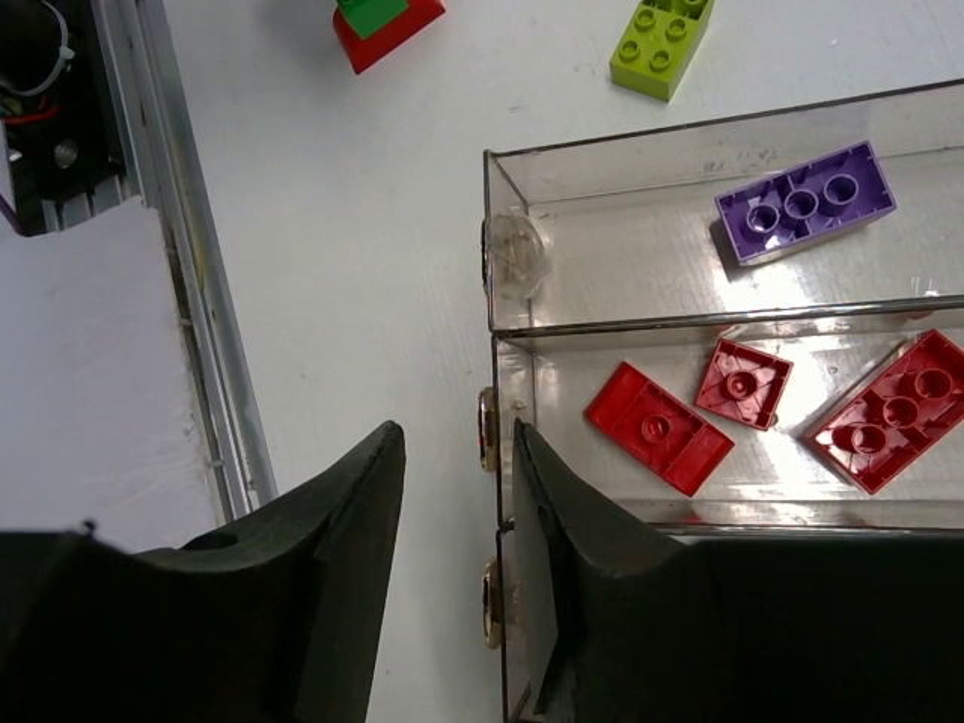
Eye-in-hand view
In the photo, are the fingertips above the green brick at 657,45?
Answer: no
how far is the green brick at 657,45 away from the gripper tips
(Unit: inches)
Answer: 9.1 inches
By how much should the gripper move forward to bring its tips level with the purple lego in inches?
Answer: 5.5 inches
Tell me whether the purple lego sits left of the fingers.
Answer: no
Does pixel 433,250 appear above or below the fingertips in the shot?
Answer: above
